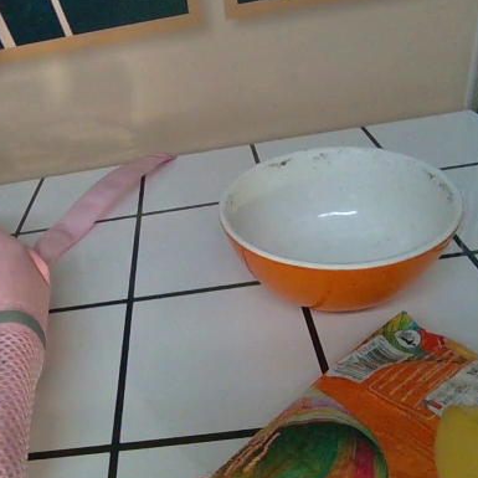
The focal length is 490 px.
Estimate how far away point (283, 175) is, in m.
0.295
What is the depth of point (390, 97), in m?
0.466
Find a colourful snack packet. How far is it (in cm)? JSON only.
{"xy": [340, 473], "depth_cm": 15.9}
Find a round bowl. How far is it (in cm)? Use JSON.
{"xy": [334, 226], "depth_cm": 28.9}
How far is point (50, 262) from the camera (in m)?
0.346
